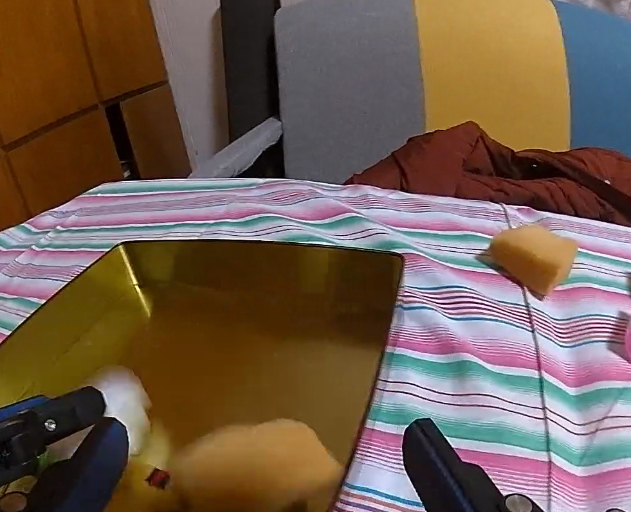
| camera depth of the spot at pixel <302, 253> | 30cm |
| the spot at pixel <374, 280> distance to camera | 28cm |
| estimated 3D distance, the spot at pixel <374, 280> to the spot at pixel <563, 78> | 88cm |
| Euclidean distance the spot at pixel <302, 253> to the spot at pixel <395, 44> | 80cm |
| real distance the spot at pixel <301, 116> to the spot at pixel <255, 4> | 40cm |
